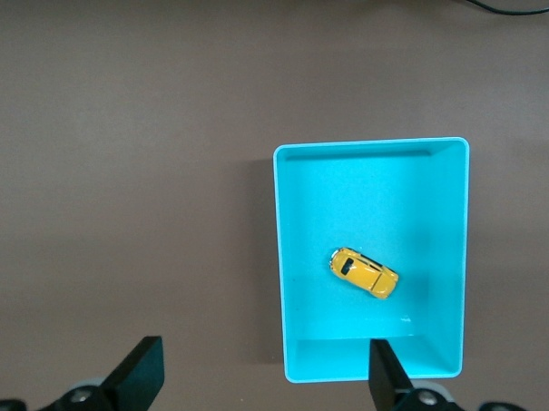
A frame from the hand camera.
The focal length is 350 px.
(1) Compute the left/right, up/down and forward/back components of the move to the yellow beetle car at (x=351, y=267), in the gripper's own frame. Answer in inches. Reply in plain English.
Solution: Using the gripper's own axes, the move from the fingertips to the yellow beetle car at (x=351, y=267) is 4.0 in to the right, 2.1 in down and 13.9 in forward.
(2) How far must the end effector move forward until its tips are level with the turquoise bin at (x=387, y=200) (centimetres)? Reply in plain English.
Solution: The approach-axis offset between the TCP and the turquoise bin at (x=387, y=200) is 38.4 cm.
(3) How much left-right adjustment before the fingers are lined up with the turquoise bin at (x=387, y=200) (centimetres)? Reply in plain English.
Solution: I need to move sideways to line up with the turquoise bin at (x=387, y=200), and the move is 16.1 cm to the right.
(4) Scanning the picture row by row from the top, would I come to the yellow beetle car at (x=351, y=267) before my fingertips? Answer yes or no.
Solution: Yes.
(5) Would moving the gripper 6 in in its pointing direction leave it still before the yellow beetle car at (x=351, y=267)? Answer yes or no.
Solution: yes
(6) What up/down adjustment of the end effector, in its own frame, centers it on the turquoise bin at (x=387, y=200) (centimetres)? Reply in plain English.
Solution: The TCP, moving up or down in the end effector's frame to center on the turquoise bin at (x=387, y=200), needs to go 4.5 cm up.
